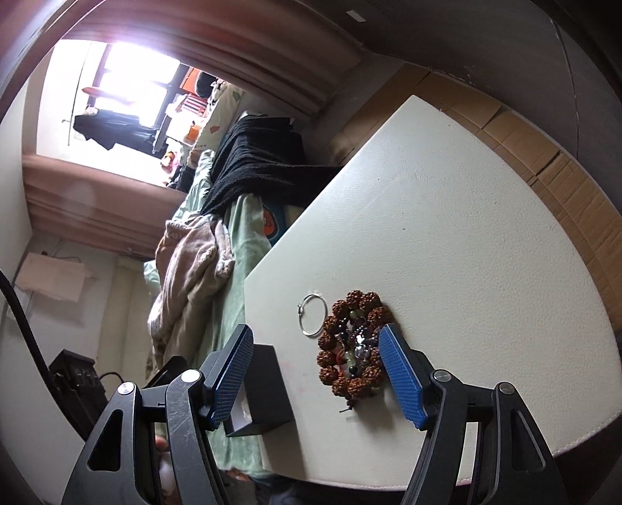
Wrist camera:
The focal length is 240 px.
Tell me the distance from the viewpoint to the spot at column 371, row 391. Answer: roughly 18.1 centimetres
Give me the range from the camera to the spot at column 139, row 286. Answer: roughly 201.3 centimetres
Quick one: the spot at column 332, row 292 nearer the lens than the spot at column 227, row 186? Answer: yes
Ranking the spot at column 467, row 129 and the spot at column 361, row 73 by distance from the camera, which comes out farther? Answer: the spot at column 361, row 73
